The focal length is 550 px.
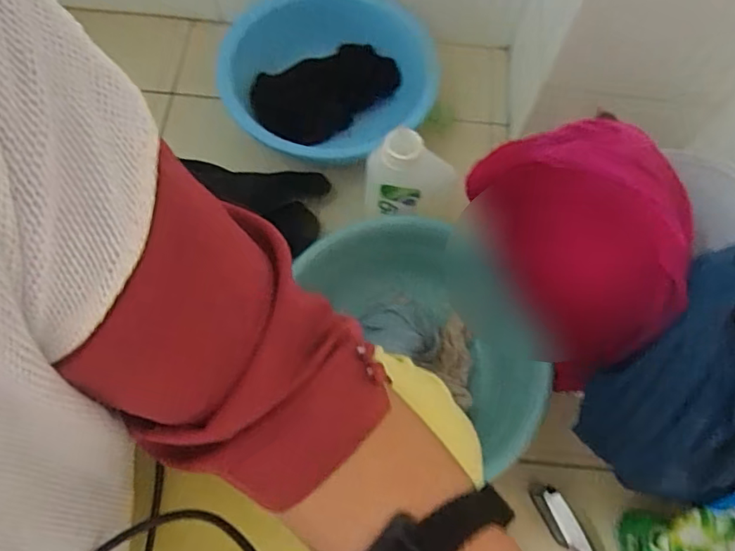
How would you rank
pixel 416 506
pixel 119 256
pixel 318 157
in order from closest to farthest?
pixel 119 256 → pixel 416 506 → pixel 318 157

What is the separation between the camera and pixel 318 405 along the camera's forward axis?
26.4cm

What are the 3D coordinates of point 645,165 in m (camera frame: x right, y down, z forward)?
(0.301, -0.119, 0.597)

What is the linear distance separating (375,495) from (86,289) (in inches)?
6.11

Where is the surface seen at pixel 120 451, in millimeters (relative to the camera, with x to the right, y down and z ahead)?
(-126, 90, 279)

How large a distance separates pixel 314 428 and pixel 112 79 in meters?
0.171

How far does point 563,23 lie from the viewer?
1.203 metres

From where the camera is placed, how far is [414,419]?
29.0cm

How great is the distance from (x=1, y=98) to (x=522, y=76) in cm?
143.5

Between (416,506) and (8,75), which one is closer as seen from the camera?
(8,75)

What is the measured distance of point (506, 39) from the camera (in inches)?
50.87

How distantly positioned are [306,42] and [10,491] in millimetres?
1101

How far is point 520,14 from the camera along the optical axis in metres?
1.208

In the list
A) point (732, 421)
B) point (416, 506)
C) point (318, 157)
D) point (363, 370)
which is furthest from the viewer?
point (318, 157)

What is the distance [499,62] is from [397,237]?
1.997 feet

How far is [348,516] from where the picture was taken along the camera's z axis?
0.845ft

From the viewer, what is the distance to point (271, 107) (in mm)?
1065

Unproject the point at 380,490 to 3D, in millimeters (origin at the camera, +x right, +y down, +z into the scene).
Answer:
(6, 100, 255)

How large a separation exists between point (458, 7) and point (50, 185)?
123.2cm

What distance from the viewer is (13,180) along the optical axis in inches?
6.16

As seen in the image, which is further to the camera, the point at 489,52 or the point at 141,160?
the point at 489,52

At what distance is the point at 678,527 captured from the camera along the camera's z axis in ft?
2.203

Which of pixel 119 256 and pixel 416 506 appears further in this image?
pixel 416 506
